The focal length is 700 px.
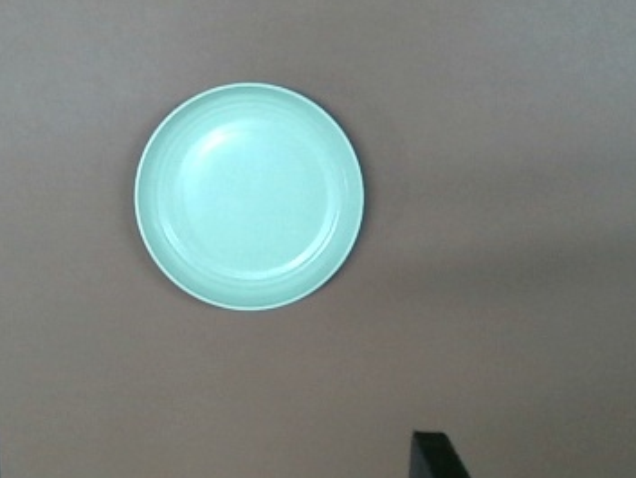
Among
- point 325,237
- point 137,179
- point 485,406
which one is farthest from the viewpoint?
point 485,406

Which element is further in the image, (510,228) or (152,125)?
(510,228)

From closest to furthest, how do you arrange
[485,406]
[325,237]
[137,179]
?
1. [137,179]
2. [325,237]
3. [485,406]

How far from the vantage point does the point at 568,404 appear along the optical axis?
68.6 cm

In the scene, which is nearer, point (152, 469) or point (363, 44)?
point (363, 44)

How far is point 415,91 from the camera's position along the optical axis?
2.040 ft

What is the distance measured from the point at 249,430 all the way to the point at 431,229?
0.834 ft

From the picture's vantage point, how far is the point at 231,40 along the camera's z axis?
0.60 m

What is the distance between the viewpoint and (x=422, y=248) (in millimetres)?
648

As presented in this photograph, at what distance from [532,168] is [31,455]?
0.54 metres

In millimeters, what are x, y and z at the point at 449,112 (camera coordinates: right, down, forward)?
(115, -113, 628)

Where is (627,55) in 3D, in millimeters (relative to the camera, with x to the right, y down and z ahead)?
(270, -162, 629)

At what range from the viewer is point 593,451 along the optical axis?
27.41 inches

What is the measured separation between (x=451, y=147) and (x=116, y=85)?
0.996ft

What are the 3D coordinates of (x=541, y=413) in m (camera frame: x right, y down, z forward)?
(0.208, 0.163, 0.686)

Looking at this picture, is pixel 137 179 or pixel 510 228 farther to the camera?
pixel 510 228

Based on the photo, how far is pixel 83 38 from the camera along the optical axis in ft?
1.94

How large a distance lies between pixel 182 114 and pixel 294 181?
115 millimetres

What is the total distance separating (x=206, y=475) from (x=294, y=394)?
0.12 meters

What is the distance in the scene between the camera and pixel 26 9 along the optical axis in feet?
1.92

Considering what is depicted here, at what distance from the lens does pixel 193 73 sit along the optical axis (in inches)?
23.83

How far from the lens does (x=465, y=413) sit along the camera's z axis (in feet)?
2.23

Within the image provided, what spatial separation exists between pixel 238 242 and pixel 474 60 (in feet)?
0.86
